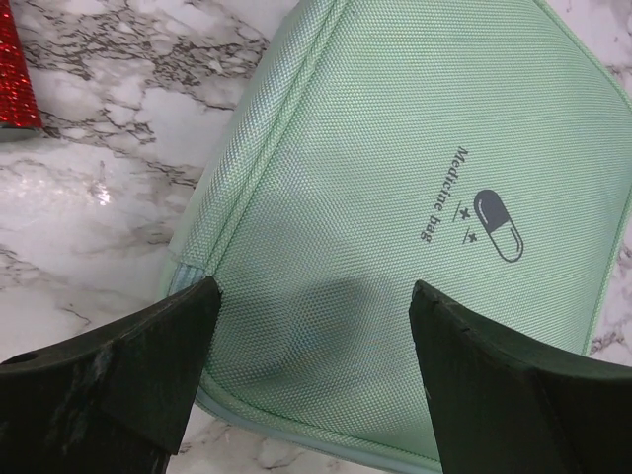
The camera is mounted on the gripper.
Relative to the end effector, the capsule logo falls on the right.
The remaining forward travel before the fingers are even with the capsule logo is 70mm.
